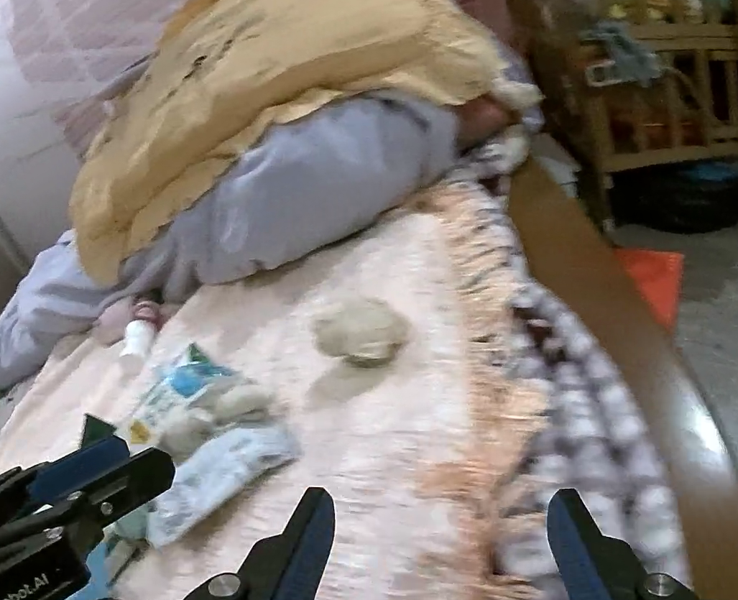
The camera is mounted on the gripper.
<question>What's the camera depth reading for the crumpled beige tissue wad at (361, 330) (cm)?</question>
<answer>Roughly 28.9 centimetres.</answer>
<question>Give the depth of the wooden crib at (667, 41) relative to the camera. (in cm)</question>
<answer>Roughly 66.2 centimetres.</answer>
<question>What depth does the camera see the wooden bed rail at (631, 335) at (cm)?</question>
<answer>Roughly 23.4 centimetres.</answer>
<question>Measure how far the wooden bed rail at (631, 335) and the crumpled beige tissue wad at (361, 330) are from each other. (in cm)</question>
<answer>Roughly 17.1 centimetres.</answer>
<question>Work out how far point (591, 505) is from the camera's viewpoint. (in cm)</question>
<answer>Roughly 15.0 centimetres.</answer>
<question>What's the depth of point (647, 46) in this frame (cm)?</question>
<answer>Roughly 67.7 centimetres.</answer>
